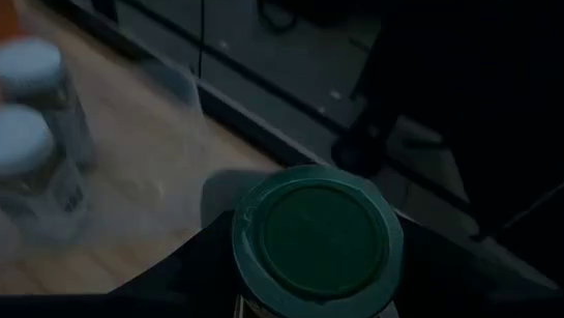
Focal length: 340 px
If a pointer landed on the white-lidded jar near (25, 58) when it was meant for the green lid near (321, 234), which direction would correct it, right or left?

right

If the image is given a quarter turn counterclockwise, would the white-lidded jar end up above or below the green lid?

below

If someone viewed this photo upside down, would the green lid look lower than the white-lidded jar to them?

no

